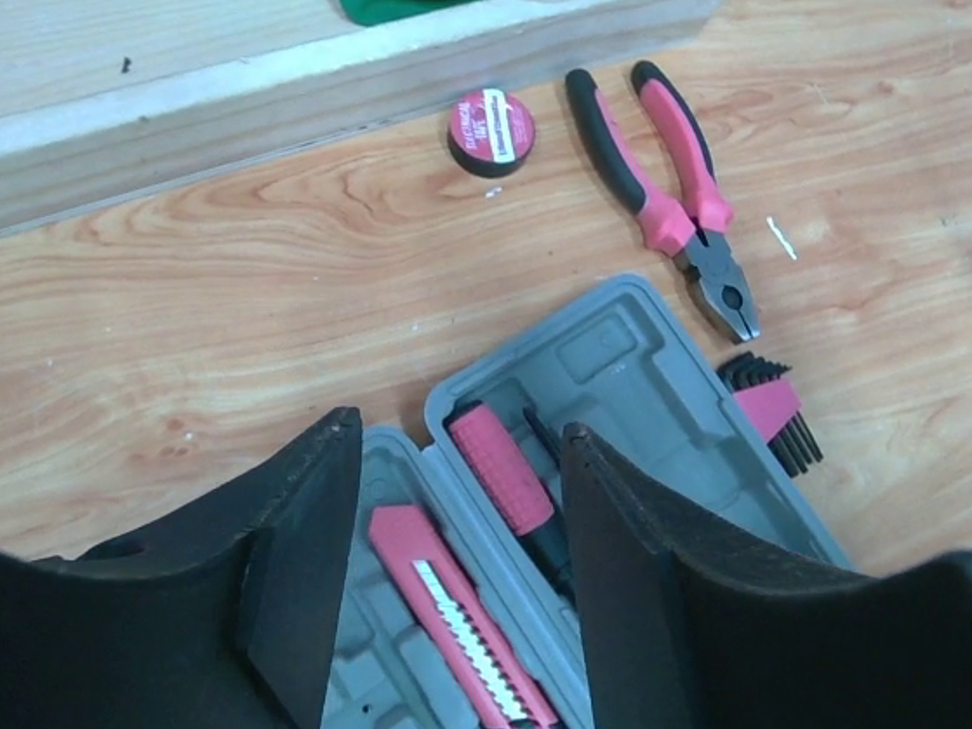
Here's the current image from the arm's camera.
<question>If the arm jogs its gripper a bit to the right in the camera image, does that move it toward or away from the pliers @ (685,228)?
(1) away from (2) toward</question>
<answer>(2) toward</answer>
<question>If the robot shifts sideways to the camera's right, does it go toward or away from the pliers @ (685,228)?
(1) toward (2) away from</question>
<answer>(1) toward</answer>
